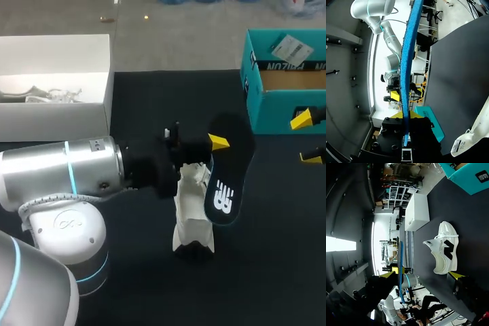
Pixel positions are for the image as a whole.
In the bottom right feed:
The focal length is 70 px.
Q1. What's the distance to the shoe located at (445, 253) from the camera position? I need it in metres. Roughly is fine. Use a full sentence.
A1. The distance from the camera to the shoe located at (445, 253) is 0.29 metres.

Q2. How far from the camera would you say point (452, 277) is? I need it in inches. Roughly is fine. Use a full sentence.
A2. From the lens, point (452, 277) is about 3 inches away.

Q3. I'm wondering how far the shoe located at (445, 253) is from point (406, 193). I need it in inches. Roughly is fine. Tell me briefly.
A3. Straight-line distance, point (406, 193) to the shoe located at (445, 253): 170 inches.

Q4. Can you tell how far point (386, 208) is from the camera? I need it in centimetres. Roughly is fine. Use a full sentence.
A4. Looking through the camera, point (386, 208) is about 444 centimetres away.

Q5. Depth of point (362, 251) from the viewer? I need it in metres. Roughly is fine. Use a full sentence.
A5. Looking through the camera, point (362, 251) is about 4.25 metres away.

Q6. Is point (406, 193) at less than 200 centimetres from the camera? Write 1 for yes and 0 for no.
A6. 0

